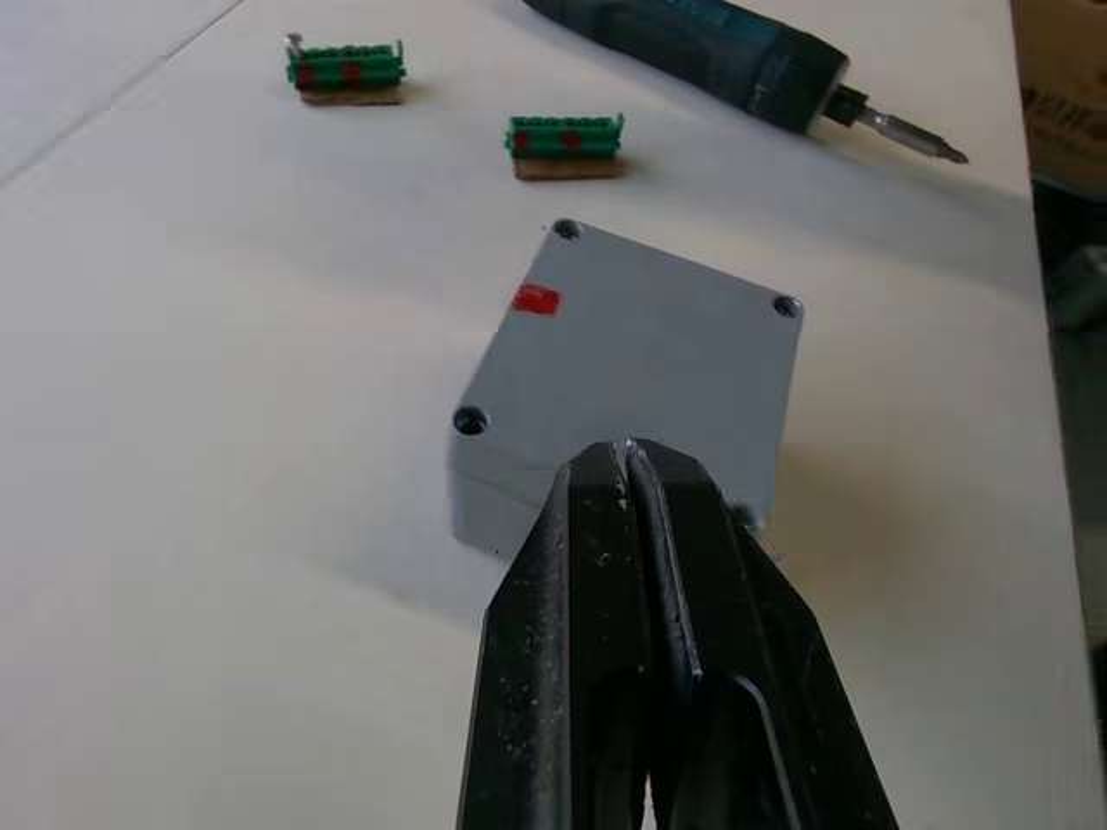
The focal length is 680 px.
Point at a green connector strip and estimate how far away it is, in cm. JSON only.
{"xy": [537, 137], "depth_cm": 27.2}
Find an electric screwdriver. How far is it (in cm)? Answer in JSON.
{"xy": [767, 68], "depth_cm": 29.9}
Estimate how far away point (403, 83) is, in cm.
30.3
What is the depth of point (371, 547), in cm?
18.7
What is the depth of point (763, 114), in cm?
31.5
